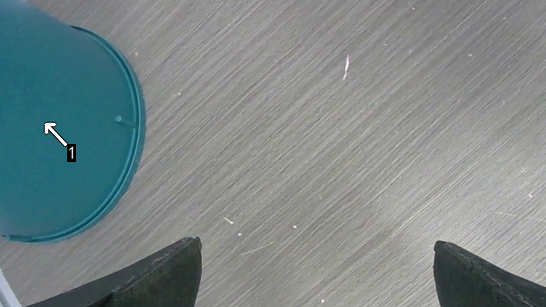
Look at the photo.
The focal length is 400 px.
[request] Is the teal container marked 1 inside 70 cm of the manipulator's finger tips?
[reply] Yes.
